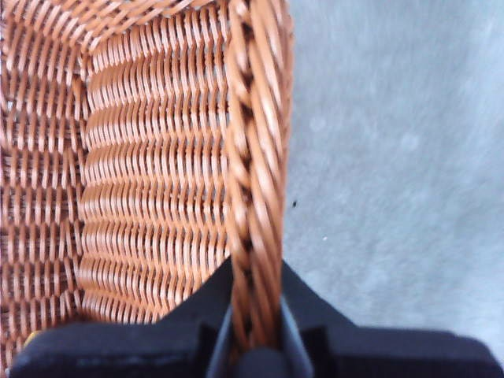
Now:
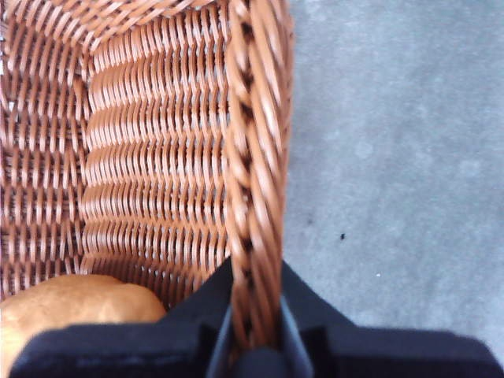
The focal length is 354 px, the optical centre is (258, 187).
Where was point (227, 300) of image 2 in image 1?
on the gripper
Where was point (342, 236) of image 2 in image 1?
[294, 203]
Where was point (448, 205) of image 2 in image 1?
[389, 176]
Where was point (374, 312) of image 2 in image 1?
[320, 272]
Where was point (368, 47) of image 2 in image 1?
[325, 27]
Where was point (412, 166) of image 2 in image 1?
[359, 140]
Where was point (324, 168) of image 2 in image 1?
hidden
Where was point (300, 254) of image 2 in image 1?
hidden
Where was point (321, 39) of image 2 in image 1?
hidden
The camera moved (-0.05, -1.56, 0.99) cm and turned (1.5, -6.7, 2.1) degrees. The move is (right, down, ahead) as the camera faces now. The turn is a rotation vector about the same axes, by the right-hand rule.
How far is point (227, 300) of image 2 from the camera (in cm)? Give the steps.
In image 1: it moves with the camera, so can't triangulate
Estimated depth ≈ 9.0 cm
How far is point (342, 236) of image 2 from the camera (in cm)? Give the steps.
In image 1: (294, 203)
Lens distortion: small
Corrected for the turn = (294, 203) rotated by (-1.5, 6.7, -2.1) degrees = (337, 211)
Shift in y = 211 - 236 = -25 px
Pixels from centre = 211 - 187 = 24 px
Depth = (focal length × move down - pixels from centre × move ahead) / shift = (354 × (-1.56) - 24 × 0.99) / (-25) = (-552.24 - 23.76) / (-25) = -576 / (-25) = 23.0 cm
